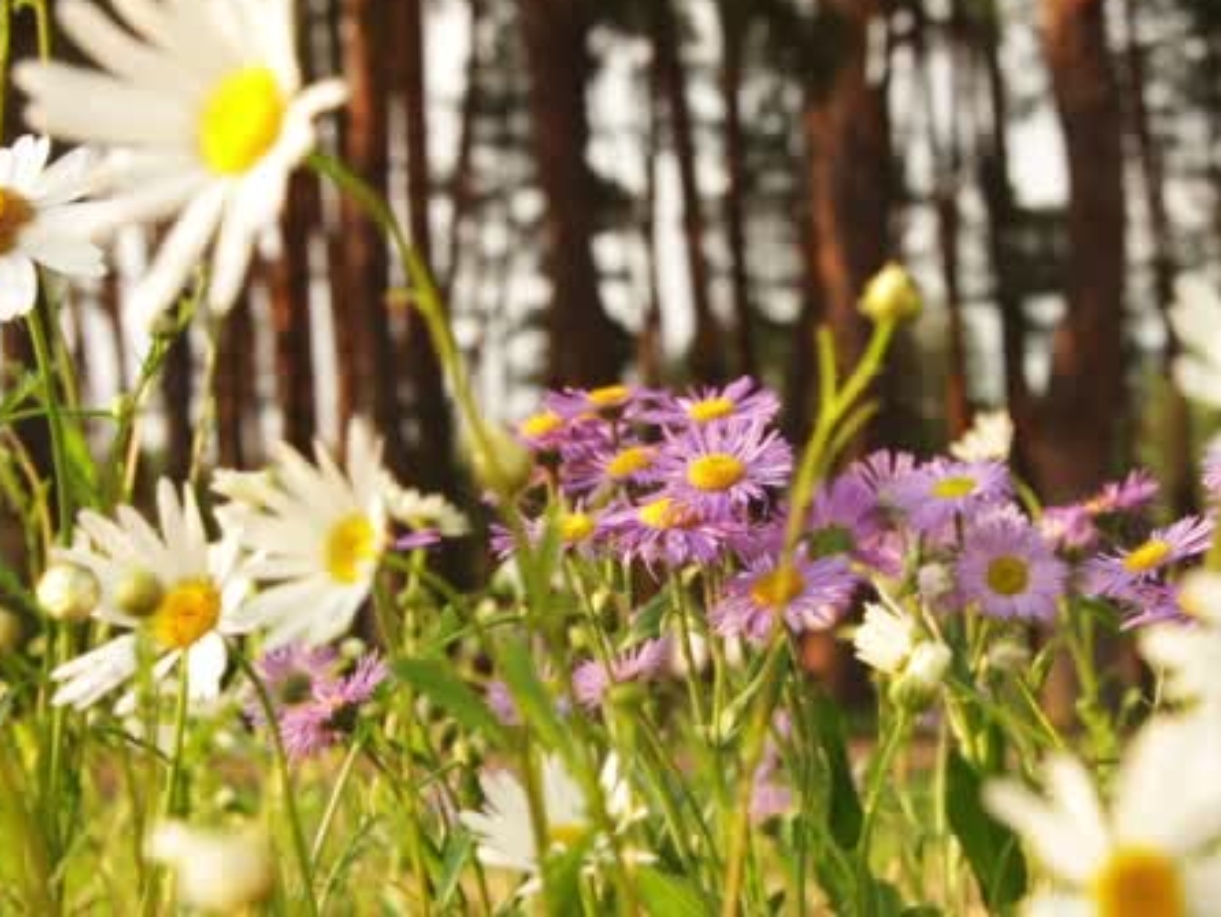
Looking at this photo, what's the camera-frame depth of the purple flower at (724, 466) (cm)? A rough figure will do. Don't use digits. Sixty-two centimetres
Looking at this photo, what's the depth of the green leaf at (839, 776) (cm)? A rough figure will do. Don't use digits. Sixty-five centimetres
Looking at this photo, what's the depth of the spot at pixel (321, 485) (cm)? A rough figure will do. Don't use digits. Forty-seven centimetres
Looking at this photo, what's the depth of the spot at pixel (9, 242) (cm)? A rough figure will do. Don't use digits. Sixty-two centimetres
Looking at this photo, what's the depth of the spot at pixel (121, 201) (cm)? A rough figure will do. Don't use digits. Forty-five centimetres
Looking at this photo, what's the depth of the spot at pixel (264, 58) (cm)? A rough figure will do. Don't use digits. Forty-four centimetres
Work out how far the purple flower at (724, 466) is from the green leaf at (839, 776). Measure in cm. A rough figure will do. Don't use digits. Nine centimetres
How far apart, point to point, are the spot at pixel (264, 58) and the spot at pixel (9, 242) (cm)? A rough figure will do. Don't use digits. Twenty centimetres
